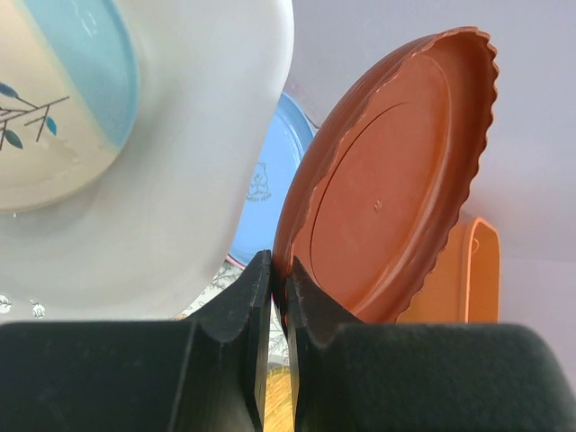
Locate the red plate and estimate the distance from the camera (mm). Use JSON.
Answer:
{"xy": [396, 193], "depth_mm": 197}

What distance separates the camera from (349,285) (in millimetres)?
198

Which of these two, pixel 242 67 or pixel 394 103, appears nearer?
pixel 394 103

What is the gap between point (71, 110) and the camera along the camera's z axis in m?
0.258

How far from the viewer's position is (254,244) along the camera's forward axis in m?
0.394

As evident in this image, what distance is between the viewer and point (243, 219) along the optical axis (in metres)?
0.383

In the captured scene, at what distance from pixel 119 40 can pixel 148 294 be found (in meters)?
0.216

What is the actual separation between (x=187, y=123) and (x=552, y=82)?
0.360 meters

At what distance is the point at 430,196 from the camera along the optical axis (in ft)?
0.758

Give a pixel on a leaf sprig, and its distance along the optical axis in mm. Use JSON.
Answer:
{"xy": [55, 100], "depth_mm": 250}

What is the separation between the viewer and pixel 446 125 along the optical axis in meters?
0.206

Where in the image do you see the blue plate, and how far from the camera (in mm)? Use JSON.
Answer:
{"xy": [270, 180], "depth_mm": 416}

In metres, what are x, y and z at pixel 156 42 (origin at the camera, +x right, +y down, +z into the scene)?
(-0.109, -0.154, 0.305)

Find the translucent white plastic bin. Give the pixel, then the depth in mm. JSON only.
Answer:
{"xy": [217, 153], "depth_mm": 241}

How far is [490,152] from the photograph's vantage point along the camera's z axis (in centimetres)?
49.0

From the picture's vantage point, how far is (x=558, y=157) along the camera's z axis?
45.6 centimetres

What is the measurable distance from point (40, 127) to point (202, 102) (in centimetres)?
11.7

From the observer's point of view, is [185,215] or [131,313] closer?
[131,313]

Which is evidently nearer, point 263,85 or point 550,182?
point 263,85

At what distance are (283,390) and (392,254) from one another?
30.5cm

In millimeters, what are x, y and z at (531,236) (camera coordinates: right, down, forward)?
(512, 34, 712)
